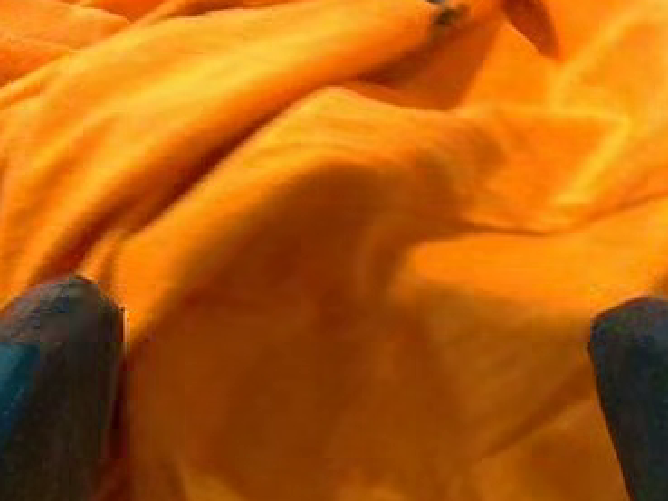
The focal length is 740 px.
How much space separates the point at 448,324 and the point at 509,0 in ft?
0.249

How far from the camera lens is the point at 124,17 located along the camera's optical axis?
0.155 metres

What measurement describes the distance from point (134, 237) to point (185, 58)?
34 mm

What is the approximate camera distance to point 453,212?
0.120 metres

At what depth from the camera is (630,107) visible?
0.452 feet

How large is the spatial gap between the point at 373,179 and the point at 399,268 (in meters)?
0.016

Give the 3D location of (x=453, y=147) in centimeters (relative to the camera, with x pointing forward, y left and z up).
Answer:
(11.9, -1.9, 1.6)

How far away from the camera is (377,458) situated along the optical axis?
0.127 m

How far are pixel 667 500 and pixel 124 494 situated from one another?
0.080 metres

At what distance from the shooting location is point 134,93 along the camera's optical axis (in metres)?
0.118

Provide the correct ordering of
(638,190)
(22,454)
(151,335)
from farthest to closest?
(638,190) > (151,335) > (22,454)

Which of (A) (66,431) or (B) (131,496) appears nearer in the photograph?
(A) (66,431)

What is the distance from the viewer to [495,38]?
0.150 m

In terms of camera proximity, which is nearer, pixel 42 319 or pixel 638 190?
pixel 42 319

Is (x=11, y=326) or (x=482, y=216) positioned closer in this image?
(x=11, y=326)

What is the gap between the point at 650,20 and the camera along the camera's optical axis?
0.470 ft

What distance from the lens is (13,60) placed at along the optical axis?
138mm

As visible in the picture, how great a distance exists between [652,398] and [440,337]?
0.127 ft

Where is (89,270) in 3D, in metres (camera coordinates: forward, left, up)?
(0.110, 0.037, -0.003)

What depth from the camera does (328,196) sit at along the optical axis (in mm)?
107

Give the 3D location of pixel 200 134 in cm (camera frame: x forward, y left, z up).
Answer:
(11.1, 2.0, 1.7)

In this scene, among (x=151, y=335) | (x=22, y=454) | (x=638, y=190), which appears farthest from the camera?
(x=638, y=190)

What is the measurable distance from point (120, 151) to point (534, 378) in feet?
0.246
